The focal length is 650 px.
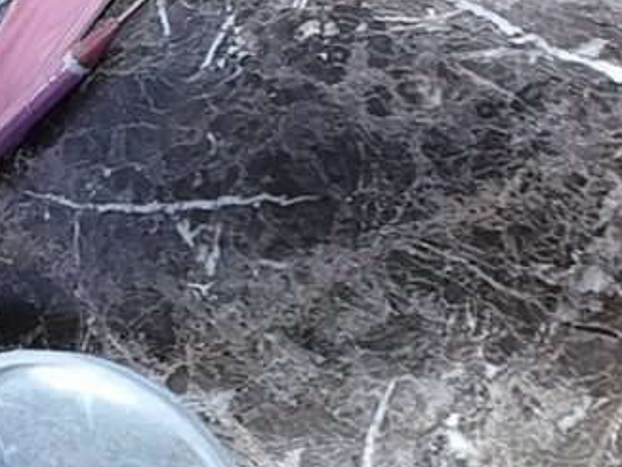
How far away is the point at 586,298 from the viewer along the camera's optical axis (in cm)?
22.8

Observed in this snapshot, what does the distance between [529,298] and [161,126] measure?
0.252m

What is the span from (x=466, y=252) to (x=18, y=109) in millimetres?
379

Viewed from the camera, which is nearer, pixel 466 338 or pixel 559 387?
pixel 559 387

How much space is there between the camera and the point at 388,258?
0.282 metres

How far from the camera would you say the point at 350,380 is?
0.909 ft

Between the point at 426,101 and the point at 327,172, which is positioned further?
the point at 327,172

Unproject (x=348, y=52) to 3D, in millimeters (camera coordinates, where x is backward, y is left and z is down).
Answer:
(-324, -20, -92)

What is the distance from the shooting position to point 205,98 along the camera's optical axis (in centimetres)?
37.9

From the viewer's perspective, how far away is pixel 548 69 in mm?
259

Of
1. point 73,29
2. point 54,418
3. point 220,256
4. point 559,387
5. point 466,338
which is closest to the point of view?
point 54,418

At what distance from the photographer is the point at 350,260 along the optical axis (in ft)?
0.963

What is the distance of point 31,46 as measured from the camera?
523 mm

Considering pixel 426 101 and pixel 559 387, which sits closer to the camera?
pixel 559 387

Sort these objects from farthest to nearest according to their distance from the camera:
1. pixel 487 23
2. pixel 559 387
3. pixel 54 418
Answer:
1. pixel 487 23
2. pixel 559 387
3. pixel 54 418

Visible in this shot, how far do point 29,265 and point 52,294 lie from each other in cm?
4.3

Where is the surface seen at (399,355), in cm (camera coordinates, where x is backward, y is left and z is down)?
(-26.7, -3.7, 5.0)

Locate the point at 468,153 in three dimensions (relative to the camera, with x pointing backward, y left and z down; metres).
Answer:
(-0.272, -0.067, -0.034)

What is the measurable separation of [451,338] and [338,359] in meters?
0.053

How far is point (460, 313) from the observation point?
25.6 centimetres

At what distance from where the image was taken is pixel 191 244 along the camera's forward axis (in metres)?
0.354

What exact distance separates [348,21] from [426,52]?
0.176 ft

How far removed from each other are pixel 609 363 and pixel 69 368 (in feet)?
0.622
